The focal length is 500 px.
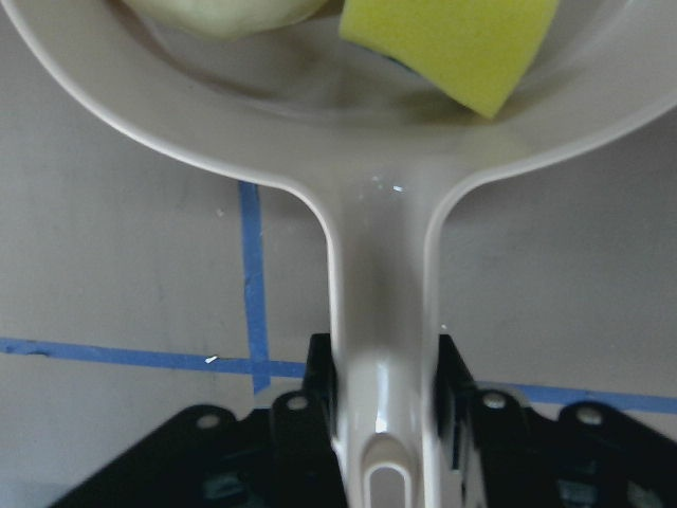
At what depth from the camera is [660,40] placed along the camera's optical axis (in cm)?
14.5

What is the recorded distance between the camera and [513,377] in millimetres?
253

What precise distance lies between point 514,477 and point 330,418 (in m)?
0.053

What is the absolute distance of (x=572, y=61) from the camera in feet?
0.551

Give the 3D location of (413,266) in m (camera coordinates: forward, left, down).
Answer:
(0.152, -0.020, 0.004)

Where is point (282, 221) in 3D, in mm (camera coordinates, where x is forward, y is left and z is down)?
(236, 31, -14)

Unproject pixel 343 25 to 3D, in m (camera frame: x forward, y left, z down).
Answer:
(0.153, 0.001, -0.070)

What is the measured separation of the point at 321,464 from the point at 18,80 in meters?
0.231

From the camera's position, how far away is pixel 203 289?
0.253m

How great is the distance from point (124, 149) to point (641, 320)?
0.847 feet

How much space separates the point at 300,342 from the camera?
258mm

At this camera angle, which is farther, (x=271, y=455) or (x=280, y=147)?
(x=280, y=147)

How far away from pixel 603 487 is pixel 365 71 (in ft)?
0.491

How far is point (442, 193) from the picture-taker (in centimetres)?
14.4

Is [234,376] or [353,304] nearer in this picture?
[353,304]

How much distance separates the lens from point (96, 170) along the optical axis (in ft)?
0.776

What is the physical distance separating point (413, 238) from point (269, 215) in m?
0.102

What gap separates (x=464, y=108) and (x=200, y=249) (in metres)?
0.142

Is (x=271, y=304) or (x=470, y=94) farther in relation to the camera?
(x=271, y=304)

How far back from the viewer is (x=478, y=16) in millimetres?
145

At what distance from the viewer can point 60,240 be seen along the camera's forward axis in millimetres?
251

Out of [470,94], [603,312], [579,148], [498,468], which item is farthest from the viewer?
[603,312]

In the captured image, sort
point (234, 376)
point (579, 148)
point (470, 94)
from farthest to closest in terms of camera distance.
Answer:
point (234, 376) → point (470, 94) → point (579, 148)
